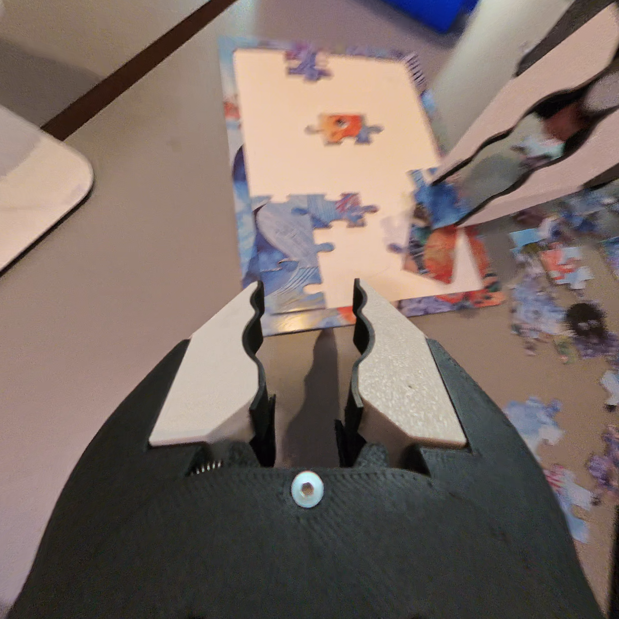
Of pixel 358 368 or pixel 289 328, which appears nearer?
pixel 358 368

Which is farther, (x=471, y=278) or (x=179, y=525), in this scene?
(x=471, y=278)

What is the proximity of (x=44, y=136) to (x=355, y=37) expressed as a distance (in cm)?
31.9

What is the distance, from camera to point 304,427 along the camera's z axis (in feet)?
0.564

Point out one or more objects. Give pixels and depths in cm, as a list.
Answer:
- white tray (33, 187): 18.4 cm

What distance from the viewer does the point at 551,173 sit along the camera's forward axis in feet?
0.509

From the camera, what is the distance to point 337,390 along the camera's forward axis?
18.2cm

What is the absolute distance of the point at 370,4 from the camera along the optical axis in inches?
12.25

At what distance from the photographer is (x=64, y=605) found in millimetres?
37

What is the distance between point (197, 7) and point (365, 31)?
7.11 inches

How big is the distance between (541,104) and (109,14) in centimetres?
37.2

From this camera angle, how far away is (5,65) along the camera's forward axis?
8.33 inches

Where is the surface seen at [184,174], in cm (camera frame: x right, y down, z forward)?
(-10.1, -10.9, 21.0)

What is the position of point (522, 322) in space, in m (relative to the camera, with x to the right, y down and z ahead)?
(0.181, 0.011, 0.221)

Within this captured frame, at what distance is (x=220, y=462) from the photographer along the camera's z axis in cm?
6.6

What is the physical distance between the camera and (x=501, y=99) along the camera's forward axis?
0.155m

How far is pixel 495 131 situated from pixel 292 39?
0.806ft

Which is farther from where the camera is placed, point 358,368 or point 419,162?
point 419,162
